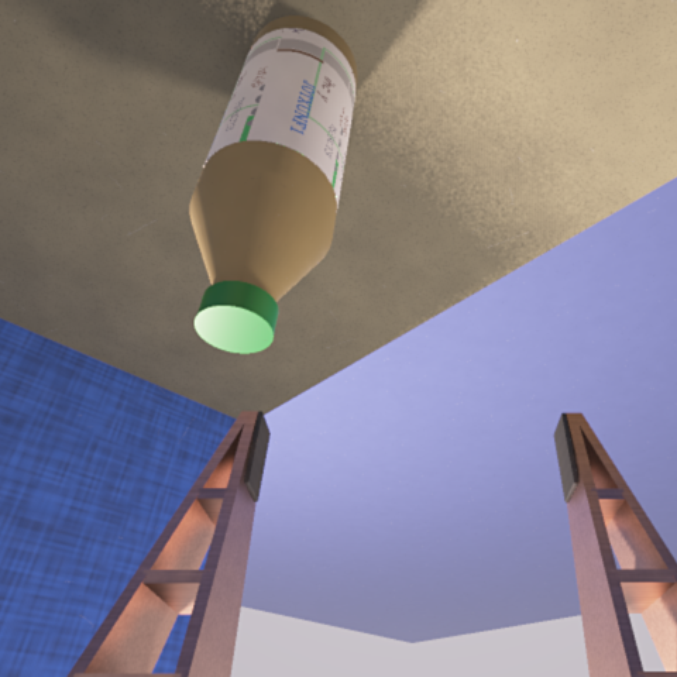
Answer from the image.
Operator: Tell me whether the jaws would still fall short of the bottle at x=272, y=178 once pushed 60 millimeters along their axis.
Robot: yes
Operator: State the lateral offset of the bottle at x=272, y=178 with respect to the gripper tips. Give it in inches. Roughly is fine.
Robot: 2 inches to the left
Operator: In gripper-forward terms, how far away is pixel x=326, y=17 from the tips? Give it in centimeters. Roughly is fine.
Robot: 28 centimeters
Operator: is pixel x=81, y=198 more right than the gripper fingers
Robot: no
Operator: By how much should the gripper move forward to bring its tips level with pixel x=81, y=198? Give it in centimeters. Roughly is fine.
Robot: 29 centimeters
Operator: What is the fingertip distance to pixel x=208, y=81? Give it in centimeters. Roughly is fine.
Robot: 31 centimeters
